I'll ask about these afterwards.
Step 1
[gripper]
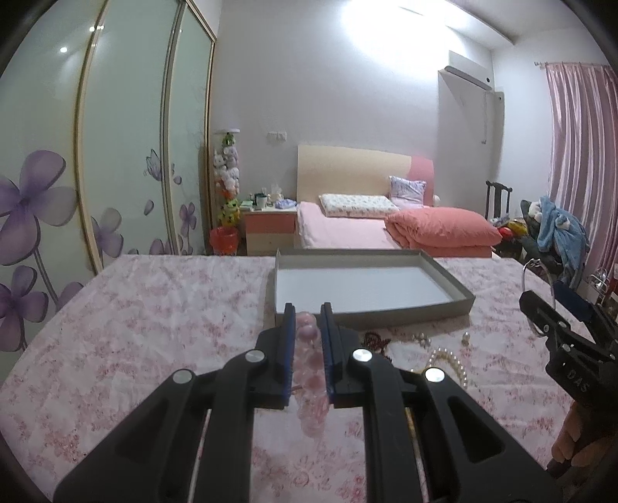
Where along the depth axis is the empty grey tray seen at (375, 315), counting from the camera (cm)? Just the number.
30.6
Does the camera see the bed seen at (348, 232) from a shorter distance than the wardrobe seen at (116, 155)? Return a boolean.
False
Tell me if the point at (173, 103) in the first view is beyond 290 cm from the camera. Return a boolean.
False
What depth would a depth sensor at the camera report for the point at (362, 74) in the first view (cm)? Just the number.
190.1
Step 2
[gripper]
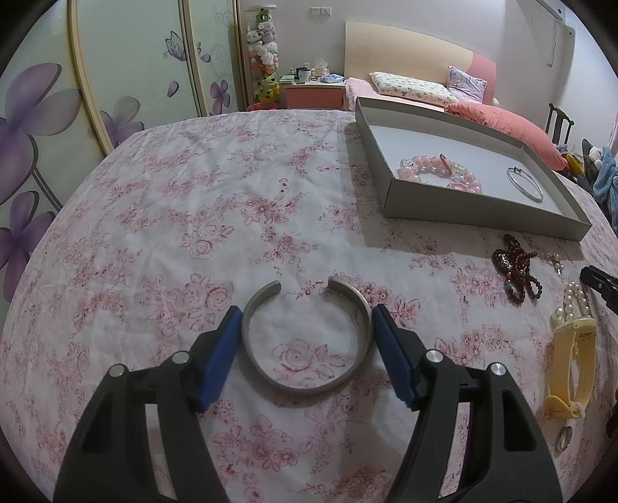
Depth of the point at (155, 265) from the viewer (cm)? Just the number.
14.6
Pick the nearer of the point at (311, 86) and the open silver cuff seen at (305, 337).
open silver cuff seen at (305, 337)
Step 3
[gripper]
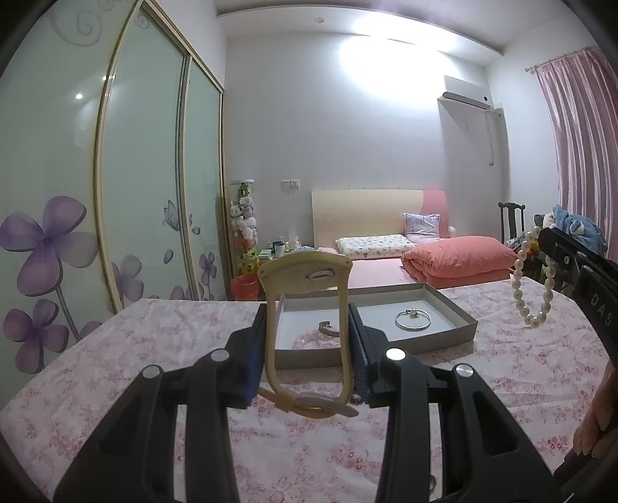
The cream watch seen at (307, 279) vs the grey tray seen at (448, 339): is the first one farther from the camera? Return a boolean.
False
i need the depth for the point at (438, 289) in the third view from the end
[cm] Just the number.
41.5
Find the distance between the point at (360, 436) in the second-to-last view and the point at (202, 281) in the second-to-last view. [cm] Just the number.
12.6
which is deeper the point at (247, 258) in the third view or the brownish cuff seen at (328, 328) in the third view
point at (247, 258) in the third view
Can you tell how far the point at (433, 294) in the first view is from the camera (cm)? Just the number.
40.0
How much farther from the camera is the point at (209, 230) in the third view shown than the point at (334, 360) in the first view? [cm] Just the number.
187.6
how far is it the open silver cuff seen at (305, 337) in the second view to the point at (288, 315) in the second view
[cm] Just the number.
1.5
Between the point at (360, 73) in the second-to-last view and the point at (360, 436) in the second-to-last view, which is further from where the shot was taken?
point at (360, 73) in the second-to-last view
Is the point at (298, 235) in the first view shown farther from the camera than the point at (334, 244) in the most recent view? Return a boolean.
False
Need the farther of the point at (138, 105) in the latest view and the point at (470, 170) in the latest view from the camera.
point at (470, 170) in the latest view
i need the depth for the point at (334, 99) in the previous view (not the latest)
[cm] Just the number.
155.5
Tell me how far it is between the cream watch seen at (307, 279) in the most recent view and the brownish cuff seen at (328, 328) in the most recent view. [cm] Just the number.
28.9
